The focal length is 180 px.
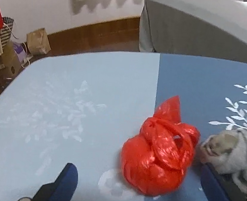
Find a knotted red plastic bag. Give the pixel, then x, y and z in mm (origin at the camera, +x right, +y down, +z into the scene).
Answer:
[157,158], at (24, 40, 122)

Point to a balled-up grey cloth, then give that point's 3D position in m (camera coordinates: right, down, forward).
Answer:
(239, 158), at (0.087, 0.042, 0.114)

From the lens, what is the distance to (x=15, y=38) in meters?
1.685

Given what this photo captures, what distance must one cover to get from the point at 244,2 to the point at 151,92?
1933 mm

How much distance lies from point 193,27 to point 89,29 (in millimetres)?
1296

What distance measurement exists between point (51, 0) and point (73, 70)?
174.0 centimetres

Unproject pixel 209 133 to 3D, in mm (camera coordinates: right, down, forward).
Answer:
(90, 34, 176)

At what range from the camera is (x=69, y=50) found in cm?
185.4

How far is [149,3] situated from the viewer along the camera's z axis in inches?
52.76

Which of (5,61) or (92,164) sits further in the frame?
(5,61)

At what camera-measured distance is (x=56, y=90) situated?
0.267 metres

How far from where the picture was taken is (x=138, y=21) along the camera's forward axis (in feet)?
6.398

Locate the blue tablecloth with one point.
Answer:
[18,132]

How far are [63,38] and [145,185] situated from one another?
2.007m

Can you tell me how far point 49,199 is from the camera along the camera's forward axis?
0.073 meters

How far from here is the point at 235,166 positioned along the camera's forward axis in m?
0.115

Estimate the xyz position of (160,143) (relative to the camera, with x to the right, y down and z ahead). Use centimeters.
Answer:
(2.7, 3.1, 12.8)

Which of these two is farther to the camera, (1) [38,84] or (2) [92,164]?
(1) [38,84]

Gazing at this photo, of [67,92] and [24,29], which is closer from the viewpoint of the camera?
[67,92]

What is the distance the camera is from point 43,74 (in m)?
0.315
